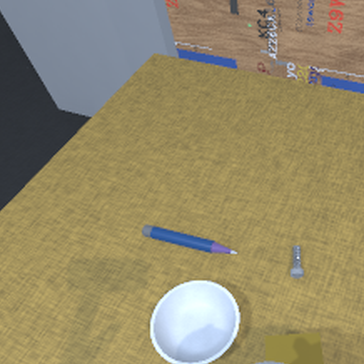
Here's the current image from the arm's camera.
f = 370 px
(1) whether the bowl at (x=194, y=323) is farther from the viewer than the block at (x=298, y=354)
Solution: Yes
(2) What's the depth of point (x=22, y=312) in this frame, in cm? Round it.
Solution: About 37 centimetres
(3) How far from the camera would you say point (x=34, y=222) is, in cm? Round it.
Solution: About 45 centimetres
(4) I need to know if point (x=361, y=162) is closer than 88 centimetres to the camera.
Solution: Yes
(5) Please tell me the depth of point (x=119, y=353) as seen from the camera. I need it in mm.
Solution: About 324 millimetres
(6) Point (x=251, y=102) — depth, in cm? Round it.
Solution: About 52 centimetres
